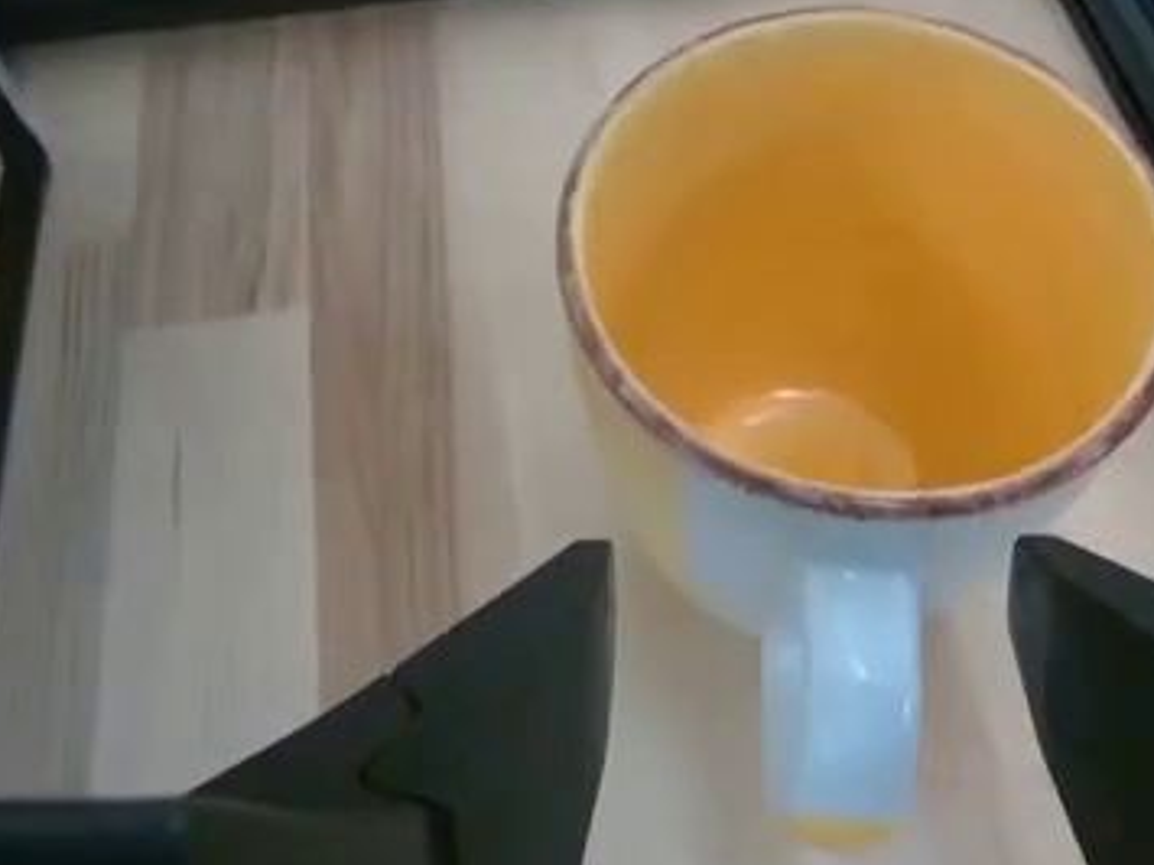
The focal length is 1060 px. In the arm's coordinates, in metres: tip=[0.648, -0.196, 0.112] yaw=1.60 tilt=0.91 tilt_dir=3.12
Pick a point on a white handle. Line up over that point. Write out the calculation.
White handle: pixel (846, 681)
Going straight down, the gripper lands at: (770, 689)
Error right in the picture ≈ 0.009 m
Error up in the picture ≈ -0.001 m
Picture right, in the arm's axes = (cos(yaw), sin(yaw)) = (cos(1.60), sin(1.60)) = (-0.029, 1.000)
Picture up, in the arm's axes = (-sin(yaw), cos(yaw)) = (-1.000, -0.029)
Move = error right × picture right + error up × picture up = 0.009 × (-0.029, 1.000) + (-0.001) × (-1.000, -0.029) = (0.001, 0.009) m
New position = tip + move = (0.648, -0.196) + (0.001, 0.009) = (0.649, -0.187) m
Length of the move = √(0.001² + 0.009²) = 0.009 m
Already lined up (within 0.02 m)? 0.009 < 0.02, so yes
